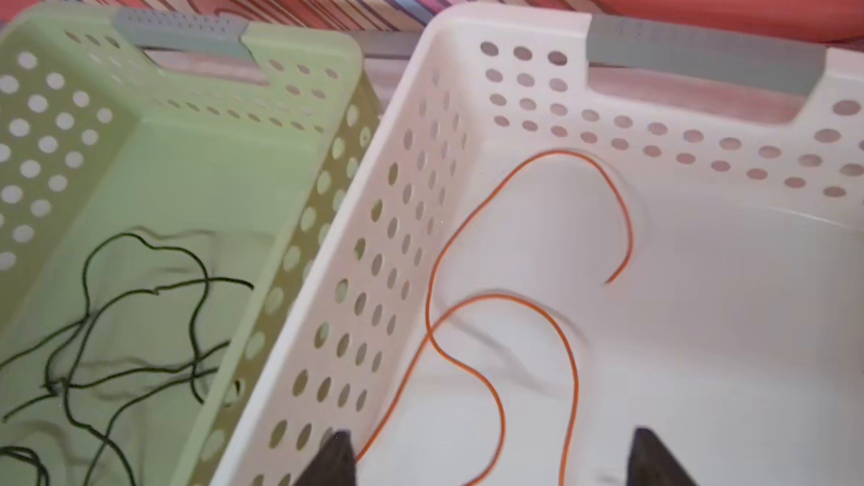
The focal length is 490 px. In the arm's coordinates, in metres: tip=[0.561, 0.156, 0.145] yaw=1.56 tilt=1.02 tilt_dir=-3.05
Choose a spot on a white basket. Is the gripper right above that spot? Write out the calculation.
White basket: pixel (771, 338)
Where the gripper would land: (528, 474)
Offset right in the image ≈ 0.103 m
Offset up in the image ≈ 0.043 m
Image right, in the arm's axes = (cos(yaw), sin(yaw)) = (cos(1.56), sin(1.56)) = (0.011, 1.000)
Image up, in the arm's axes = (-sin(yaw), cos(yaw)) = (-1.000, 0.011)
Move = offset right × image right + offset up × image up = 0.103 × (0.011, 1.000) + 0.043 × (-1.000, 0.011) = (-0.042, 0.103) m
New position = tip + move = (0.561, 0.156) + (-0.042, 0.103) = (0.519, 0.259) m
Length of the move = √((-0.042)² + 0.103²) = 0.111 m
Lined up (within 0.02 m)? 0.111 ≥ 0.02, so no
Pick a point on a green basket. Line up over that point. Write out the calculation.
Green basket: pixel (78, 146)
Where the gripper would land: (528, 474)
Offset right in the image ≈ -0.253 m
Offset up in the image ≈ 0.160 m
Image right, in the arm's axes = (cos(yaw), sin(yaw)) = (cos(1.56), sin(1.56)) = (0.011, 1.000)
Image up, in the arm's axes = (-sin(yaw), cos(yaw)) = (-1.000, 0.011)
Move = offset right × image right + offset up × image up = -0.253 × (0.011, 1.000) + 0.160 × (-1.000, 0.011) = (-0.163, -0.251) m
New position = tip + move = (0.561, 0.156) + (-0.163, -0.251) = (0.398, -0.095) m
Length of the move = √((-0.163)² + (-0.251)²) = 0.299 m
Already lined up (within 0.02 m)? 0.299 ≥ 0.02, so no
